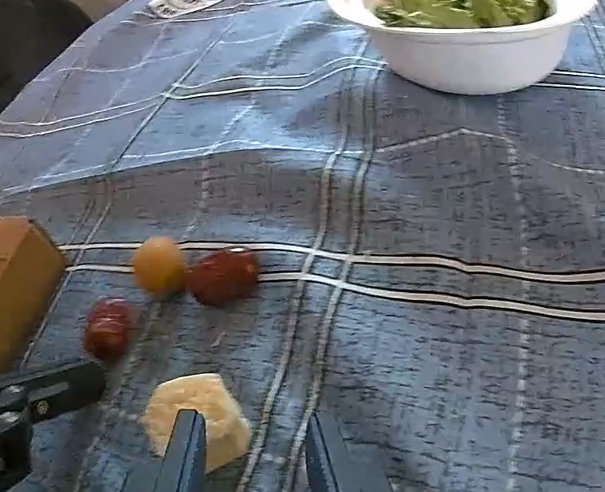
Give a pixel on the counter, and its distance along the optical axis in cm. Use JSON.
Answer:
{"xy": [551, 388], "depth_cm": 13.7}

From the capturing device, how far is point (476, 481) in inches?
4.94

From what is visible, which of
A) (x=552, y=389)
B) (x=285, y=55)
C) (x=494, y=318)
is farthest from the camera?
(x=285, y=55)

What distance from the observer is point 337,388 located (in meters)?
0.160

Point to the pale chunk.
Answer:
(212, 412)

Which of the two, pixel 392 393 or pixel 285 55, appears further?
pixel 285 55

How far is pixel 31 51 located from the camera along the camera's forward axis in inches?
41.62

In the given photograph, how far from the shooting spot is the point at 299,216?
0.720ft

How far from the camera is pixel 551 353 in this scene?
14.5 cm

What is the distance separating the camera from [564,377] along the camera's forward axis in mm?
138

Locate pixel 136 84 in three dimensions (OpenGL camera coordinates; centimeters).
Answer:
(-13.9, 14.3, -38.6)

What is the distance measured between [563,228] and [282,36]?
259mm

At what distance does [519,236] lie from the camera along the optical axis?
176 millimetres

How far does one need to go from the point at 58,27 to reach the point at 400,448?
1368 mm

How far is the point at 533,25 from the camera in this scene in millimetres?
184

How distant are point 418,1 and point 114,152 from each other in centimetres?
21.6

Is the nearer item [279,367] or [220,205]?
[279,367]

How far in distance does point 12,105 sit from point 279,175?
374mm

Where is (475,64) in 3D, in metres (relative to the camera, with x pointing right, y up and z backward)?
(0.085, 0.089, -0.214)
